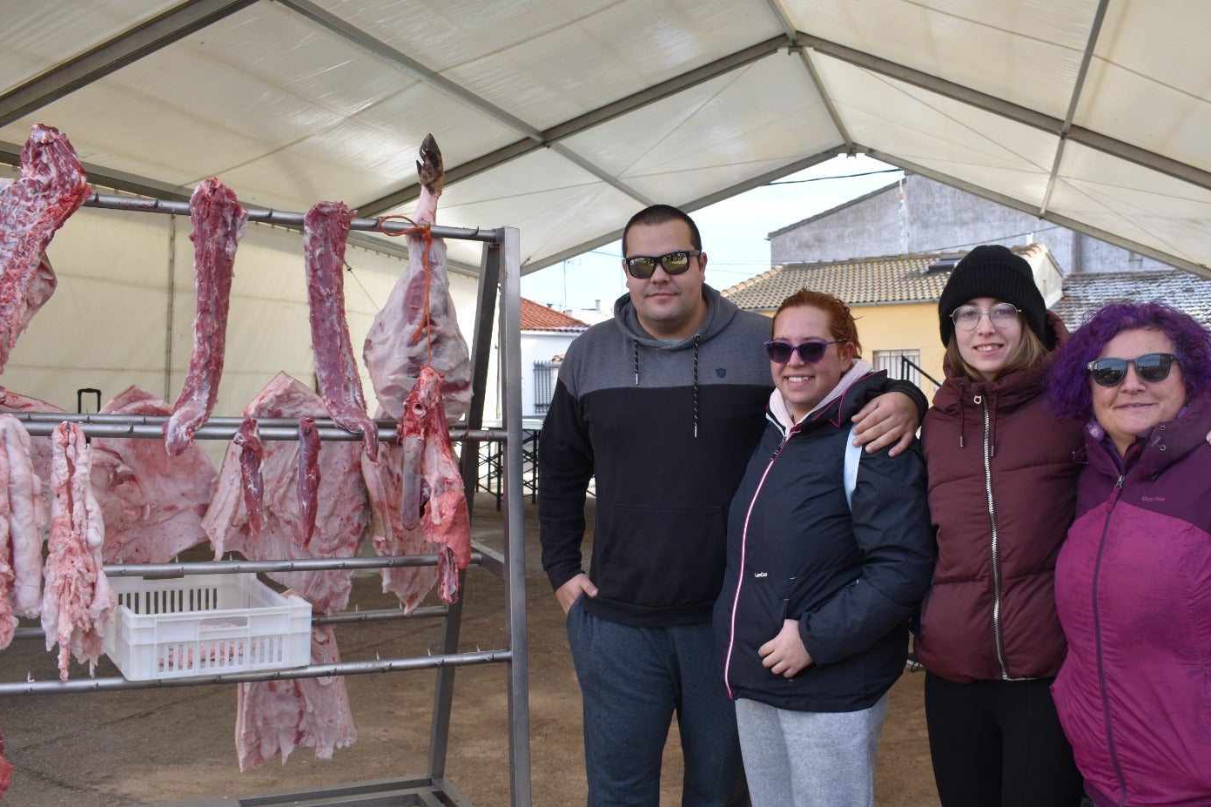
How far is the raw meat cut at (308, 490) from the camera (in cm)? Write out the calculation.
Opposite edges: (310, 417), (306, 548)
Actual size ≈ 36.4 cm
Apparent size = sqrt((310 - 306)^2 + (548 - 417)^2) = 131 px
Focal length ≈ 1050 px
Distance from the camera = focal length * actual size / apparent size = 1050 * 36.4 / 131 = 291.8 cm
